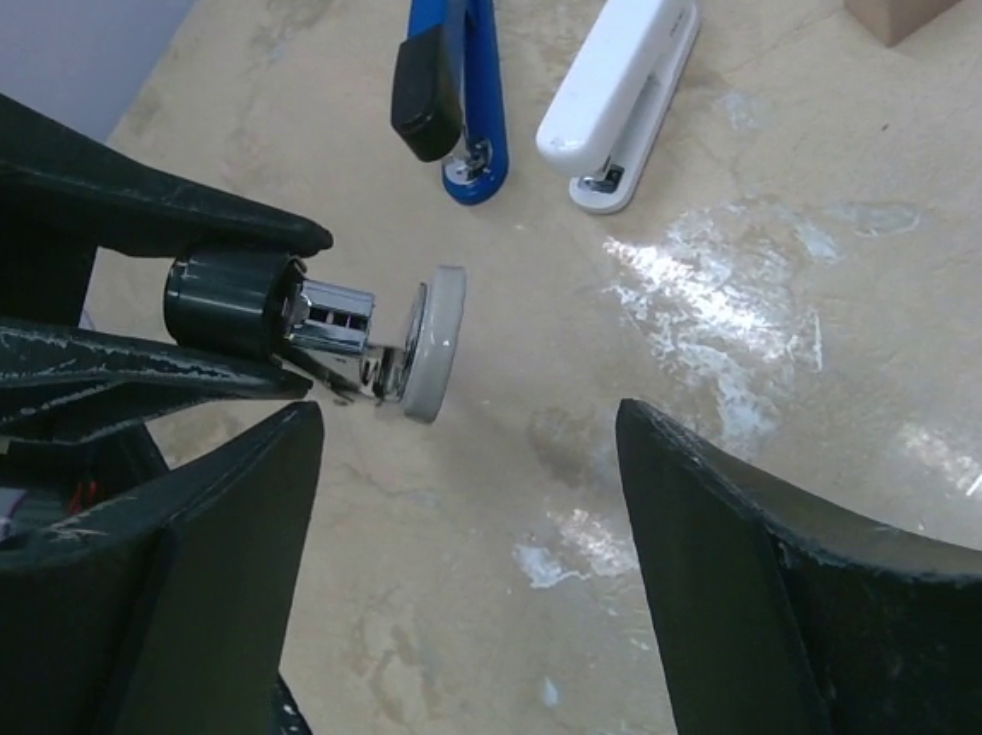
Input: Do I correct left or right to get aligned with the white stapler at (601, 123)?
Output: right
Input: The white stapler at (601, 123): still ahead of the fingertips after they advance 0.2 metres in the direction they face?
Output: no
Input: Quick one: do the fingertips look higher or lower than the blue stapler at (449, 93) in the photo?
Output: lower
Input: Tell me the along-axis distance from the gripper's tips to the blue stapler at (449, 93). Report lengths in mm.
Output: approx. 201 millimetres
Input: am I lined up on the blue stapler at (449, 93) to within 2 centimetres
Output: no
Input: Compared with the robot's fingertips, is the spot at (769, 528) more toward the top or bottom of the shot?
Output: bottom
